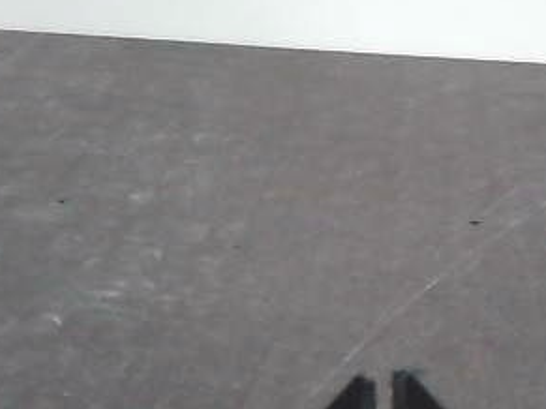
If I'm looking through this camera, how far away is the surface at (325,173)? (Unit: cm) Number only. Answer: 51.4
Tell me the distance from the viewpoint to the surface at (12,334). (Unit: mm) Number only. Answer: 374
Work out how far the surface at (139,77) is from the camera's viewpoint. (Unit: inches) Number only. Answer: 25.8
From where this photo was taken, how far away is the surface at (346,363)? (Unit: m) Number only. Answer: 0.355
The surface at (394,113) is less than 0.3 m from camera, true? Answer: no
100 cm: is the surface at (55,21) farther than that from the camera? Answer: no
